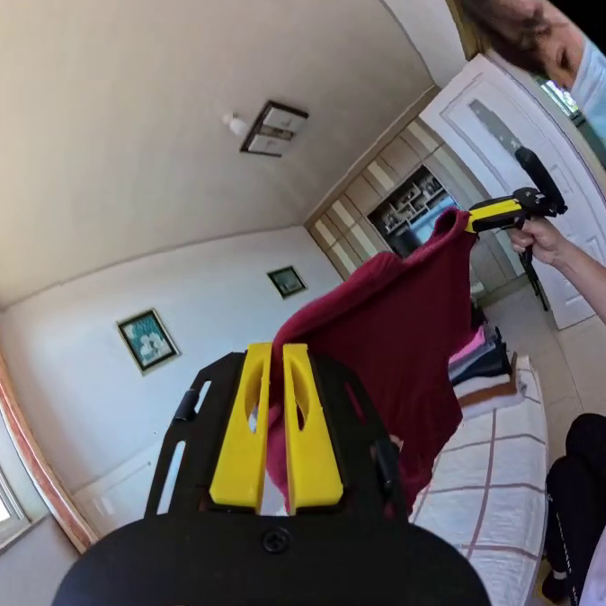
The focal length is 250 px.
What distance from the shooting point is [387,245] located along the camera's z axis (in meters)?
4.642

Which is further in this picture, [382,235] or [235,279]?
[382,235]

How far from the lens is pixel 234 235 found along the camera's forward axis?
165.54 inches

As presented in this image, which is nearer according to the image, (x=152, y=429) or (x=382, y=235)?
(x=152, y=429)

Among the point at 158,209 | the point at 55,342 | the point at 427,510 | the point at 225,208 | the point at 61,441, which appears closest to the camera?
the point at 427,510

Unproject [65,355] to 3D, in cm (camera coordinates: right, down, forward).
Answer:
(-252.5, 45.7, 188.6)

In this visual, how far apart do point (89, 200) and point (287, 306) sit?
3.018 meters

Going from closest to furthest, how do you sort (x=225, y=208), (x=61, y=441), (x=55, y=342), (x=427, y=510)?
1. (x=427, y=510)
2. (x=61, y=441)
3. (x=55, y=342)
4. (x=225, y=208)

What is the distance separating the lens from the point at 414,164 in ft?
13.115

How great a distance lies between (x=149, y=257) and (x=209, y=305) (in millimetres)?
1119

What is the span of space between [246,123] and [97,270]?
250.3 centimetres

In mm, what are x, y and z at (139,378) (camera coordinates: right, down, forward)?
(-1747, 775, 2261)

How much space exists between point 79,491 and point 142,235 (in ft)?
9.926

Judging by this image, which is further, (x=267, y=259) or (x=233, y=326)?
(x=267, y=259)

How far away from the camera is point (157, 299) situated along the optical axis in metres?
2.851

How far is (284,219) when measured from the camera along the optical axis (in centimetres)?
488.1

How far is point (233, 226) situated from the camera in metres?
3.996

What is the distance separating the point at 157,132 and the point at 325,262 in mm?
3871

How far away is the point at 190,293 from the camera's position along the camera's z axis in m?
3.154

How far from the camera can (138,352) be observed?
2396mm

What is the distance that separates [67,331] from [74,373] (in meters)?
0.516

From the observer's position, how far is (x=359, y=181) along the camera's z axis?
4607mm

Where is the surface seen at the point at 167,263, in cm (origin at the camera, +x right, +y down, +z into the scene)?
(-184.2, -59.8, 319.2)
